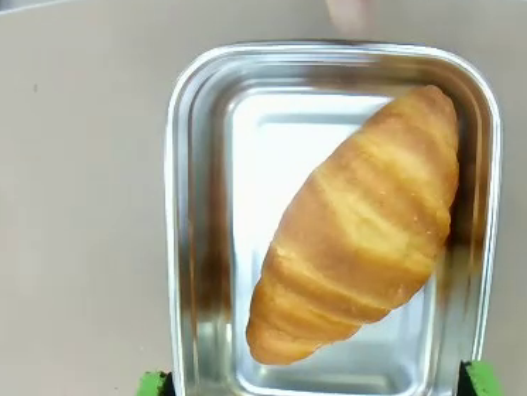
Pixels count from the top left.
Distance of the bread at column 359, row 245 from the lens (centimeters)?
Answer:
19.9
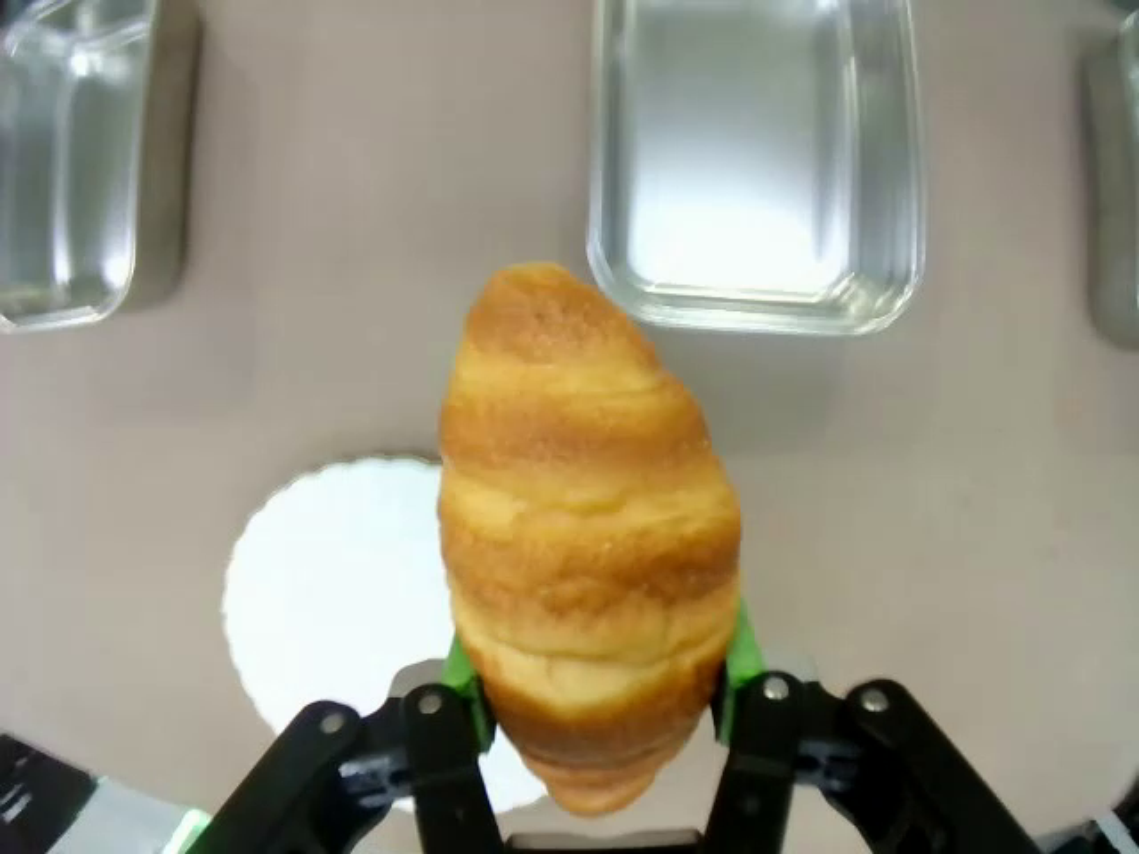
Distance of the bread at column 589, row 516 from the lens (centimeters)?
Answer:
9.9
